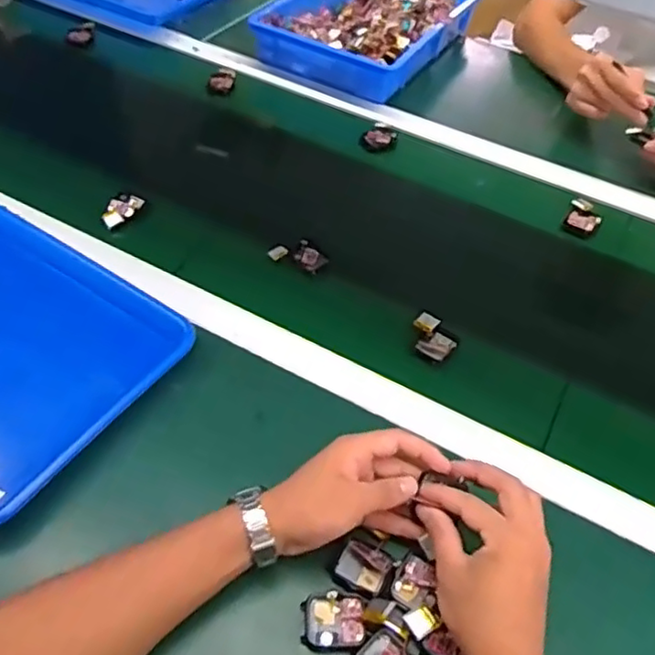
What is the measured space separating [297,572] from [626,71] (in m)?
0.72

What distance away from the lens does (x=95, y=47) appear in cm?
96.5

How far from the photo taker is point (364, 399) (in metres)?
0.59

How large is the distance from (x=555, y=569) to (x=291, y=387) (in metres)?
0.27

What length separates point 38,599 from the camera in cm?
41.1

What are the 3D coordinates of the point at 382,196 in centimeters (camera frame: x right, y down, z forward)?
(7.2, -17.1, 83.1)

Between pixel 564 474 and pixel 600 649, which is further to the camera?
pixel 564 474

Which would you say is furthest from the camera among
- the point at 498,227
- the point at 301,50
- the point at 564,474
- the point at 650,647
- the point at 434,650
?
the point at 301,50

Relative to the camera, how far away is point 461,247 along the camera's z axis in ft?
2.75

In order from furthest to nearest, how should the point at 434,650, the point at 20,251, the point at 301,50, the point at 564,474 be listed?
the point at 301,50 > the point at 20,251 > the point at 564,474 > the point at 434,650

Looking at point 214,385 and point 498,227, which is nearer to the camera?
point 214,385

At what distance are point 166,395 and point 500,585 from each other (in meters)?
0.32

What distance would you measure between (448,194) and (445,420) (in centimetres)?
33.9

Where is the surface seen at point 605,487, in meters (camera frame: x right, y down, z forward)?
(0.244, 0.140, 0.563)

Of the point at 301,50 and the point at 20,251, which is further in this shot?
the point at 301,50

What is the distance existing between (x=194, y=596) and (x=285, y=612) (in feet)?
0.22

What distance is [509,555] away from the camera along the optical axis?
410 mm

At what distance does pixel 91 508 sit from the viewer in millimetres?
536

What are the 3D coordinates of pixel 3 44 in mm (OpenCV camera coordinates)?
(-535, -467, 1056)

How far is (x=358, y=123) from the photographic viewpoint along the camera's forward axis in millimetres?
863

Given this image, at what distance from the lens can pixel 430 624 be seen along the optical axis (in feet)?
1.49

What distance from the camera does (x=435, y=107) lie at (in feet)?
3.37

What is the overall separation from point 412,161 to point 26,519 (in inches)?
23.71
